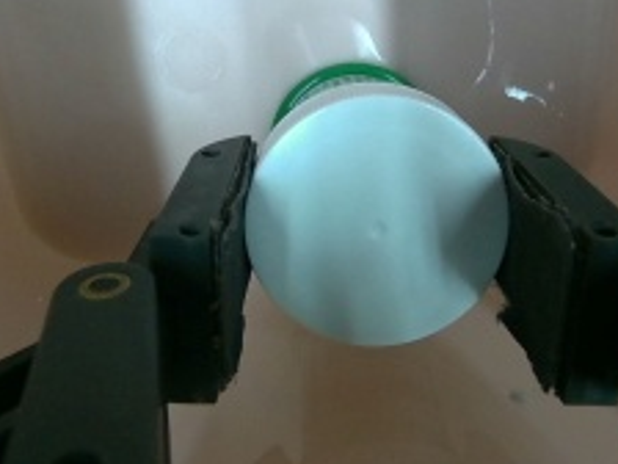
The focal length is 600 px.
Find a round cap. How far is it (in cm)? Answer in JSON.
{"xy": [376, 197], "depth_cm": 8.7}
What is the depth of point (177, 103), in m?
0.137
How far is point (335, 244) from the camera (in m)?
0.088
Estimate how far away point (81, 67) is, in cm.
13.3
